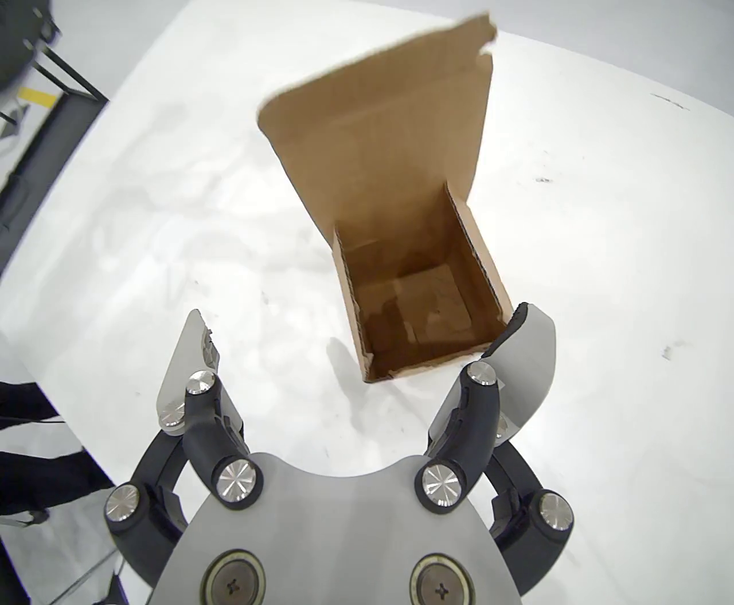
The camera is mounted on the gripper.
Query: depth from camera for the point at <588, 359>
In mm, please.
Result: Roughly 188 mm.
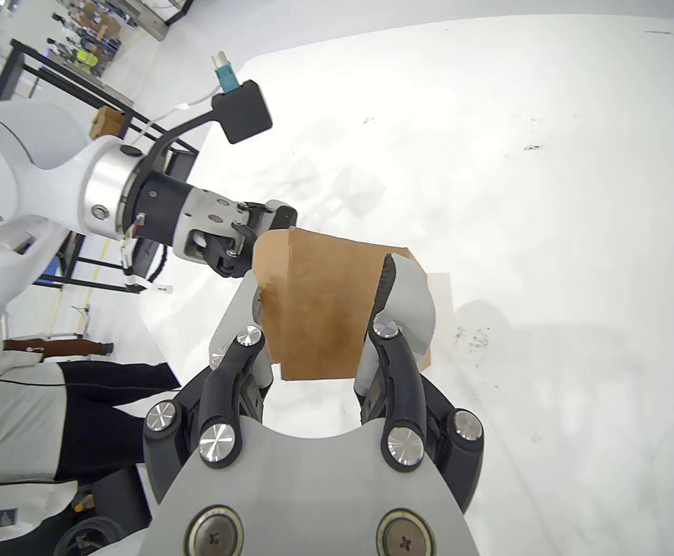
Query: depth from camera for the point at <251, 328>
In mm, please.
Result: Roughly 91 mm.
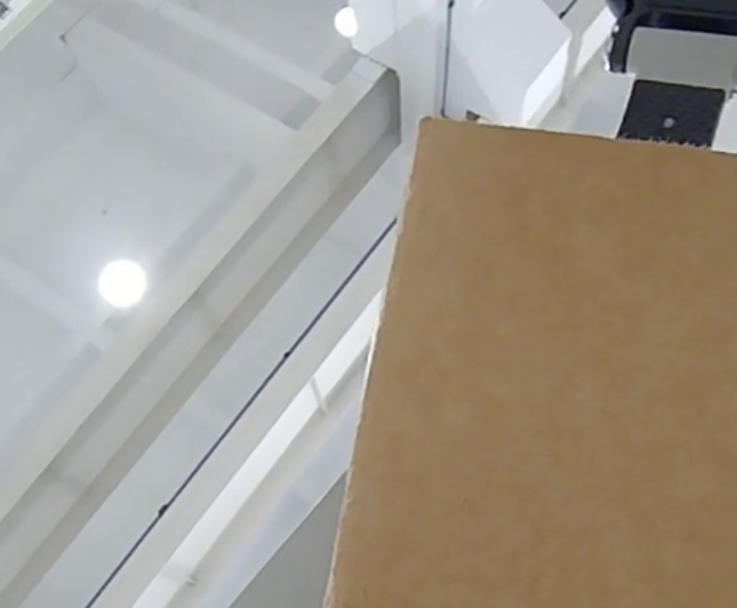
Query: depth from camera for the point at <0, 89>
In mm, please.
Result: Roughly 3997 mm.
